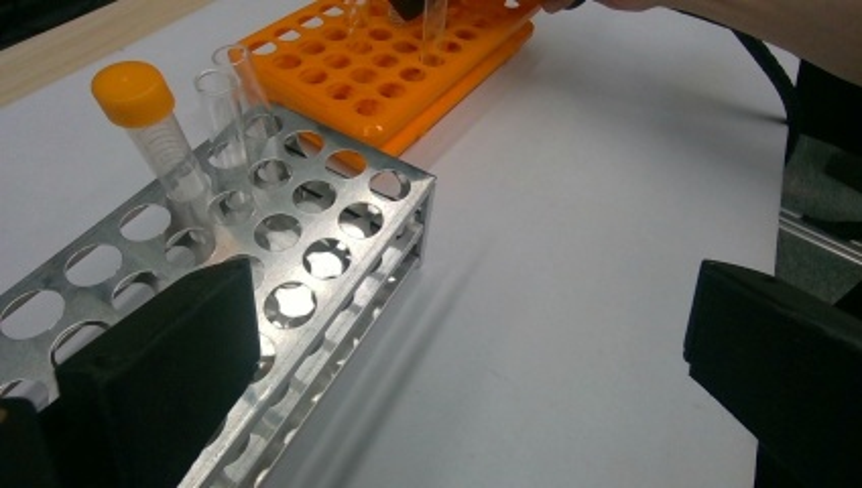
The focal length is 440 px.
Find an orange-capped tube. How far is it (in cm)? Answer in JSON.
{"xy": [133, 94], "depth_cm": 13.9}
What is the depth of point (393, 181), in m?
0.221
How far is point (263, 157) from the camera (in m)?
0.200
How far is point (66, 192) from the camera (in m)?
0.266
